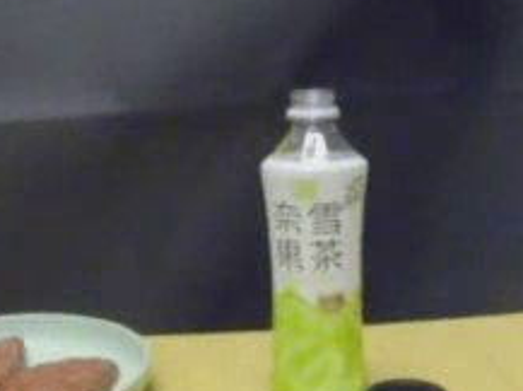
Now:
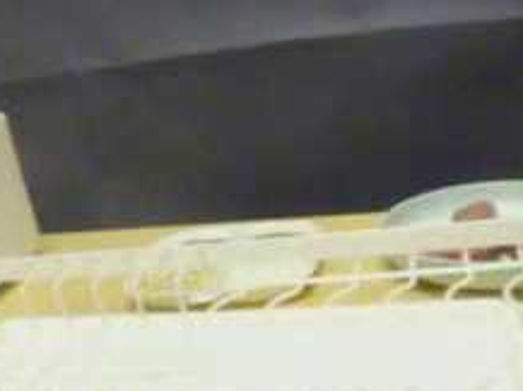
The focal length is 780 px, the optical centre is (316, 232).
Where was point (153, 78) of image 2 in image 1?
out of view
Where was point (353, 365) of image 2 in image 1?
out of view
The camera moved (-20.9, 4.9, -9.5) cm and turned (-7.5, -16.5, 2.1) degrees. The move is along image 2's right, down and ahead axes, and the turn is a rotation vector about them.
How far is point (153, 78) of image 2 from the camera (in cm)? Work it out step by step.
Same point in image 1: out of view, so can't triangulate
Estimated depth ≈ 81.5 cm
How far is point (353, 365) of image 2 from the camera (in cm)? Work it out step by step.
Same point in image 1: out of view, so can't triangulate
Estimated depth ≈ 42.8 cm
